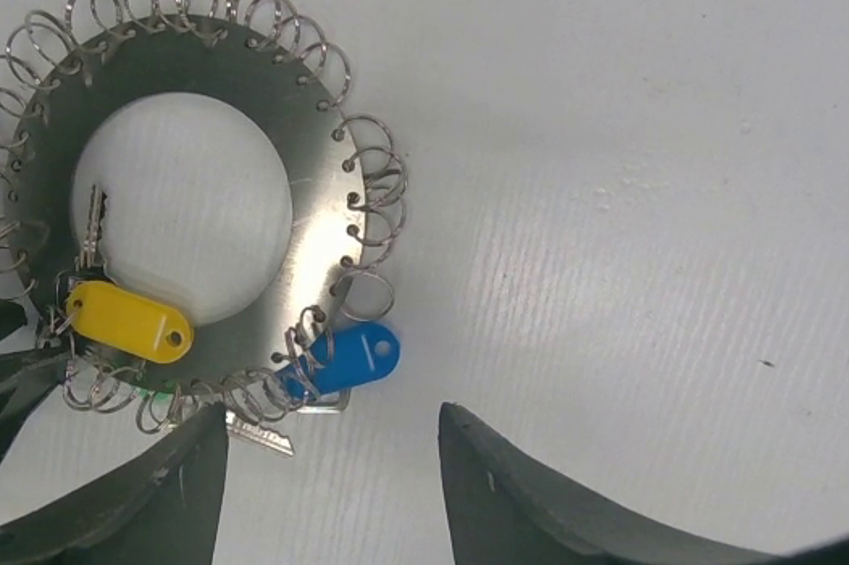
Would pushing the yellow key at [121, 320] toward the blue key at [365, 359] send it rightward in this image?

yes

Putting the blue key at [365, 359] and the yellow key at [121, 320] in a lunchbox without changing their sideways order in the image, on which side does the blue key at [365, 359] end up: right or left?

right

